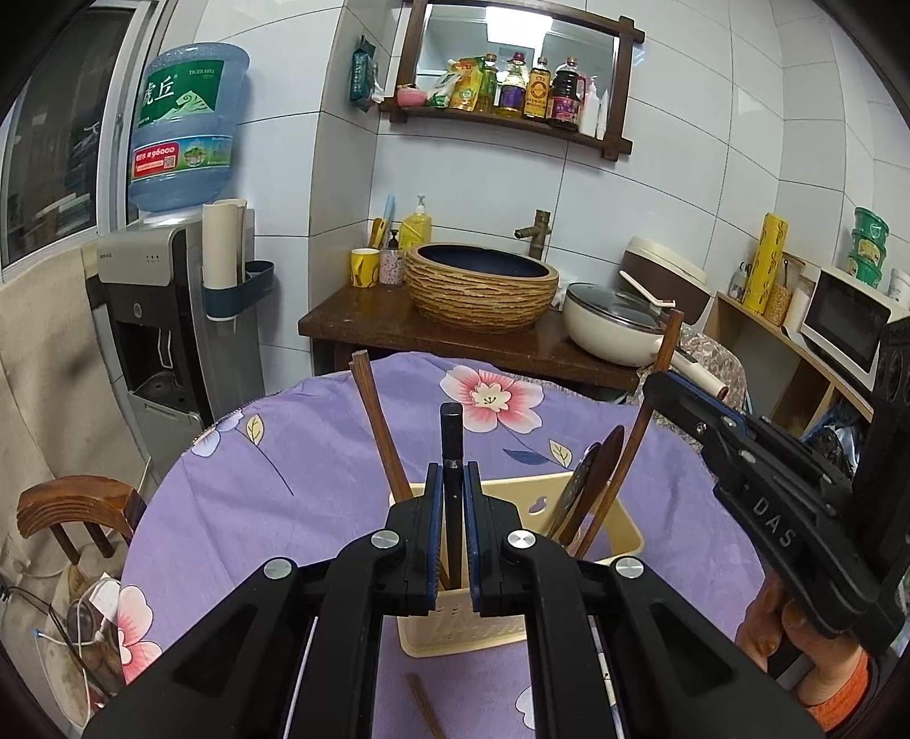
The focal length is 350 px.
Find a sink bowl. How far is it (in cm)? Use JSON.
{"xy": [484, 290], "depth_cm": 69.6}
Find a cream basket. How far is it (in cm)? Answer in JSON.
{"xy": [617, 538], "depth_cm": 19.3}
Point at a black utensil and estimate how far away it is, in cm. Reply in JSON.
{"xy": [453, 438], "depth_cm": 12.3}
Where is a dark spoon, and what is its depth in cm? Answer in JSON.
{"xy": [598, 472], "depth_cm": 20.8}
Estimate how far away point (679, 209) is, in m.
0.895
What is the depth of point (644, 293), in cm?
71.6
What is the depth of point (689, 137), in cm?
75.1
